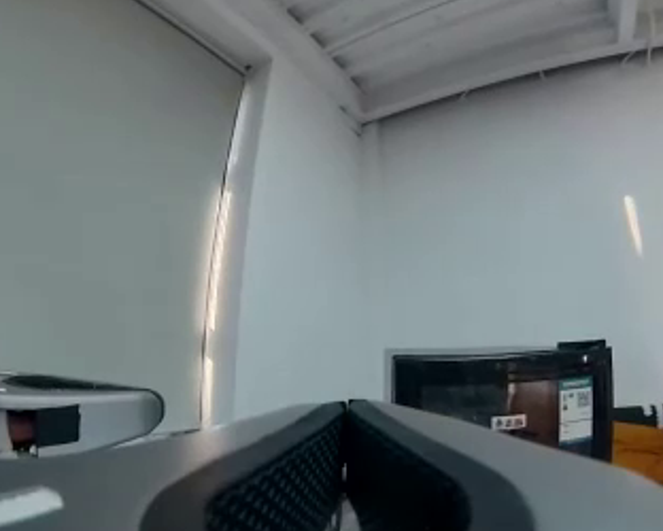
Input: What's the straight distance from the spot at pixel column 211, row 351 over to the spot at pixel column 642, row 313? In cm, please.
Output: 211.3 cm
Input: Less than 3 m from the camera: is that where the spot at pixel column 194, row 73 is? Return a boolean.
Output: true
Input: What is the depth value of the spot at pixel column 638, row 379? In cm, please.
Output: 115.5 cm
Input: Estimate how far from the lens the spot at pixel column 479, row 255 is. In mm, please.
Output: 1778 mm
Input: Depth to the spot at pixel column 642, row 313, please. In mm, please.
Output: 1195 mm
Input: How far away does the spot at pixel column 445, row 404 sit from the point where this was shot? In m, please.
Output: 0.464 m
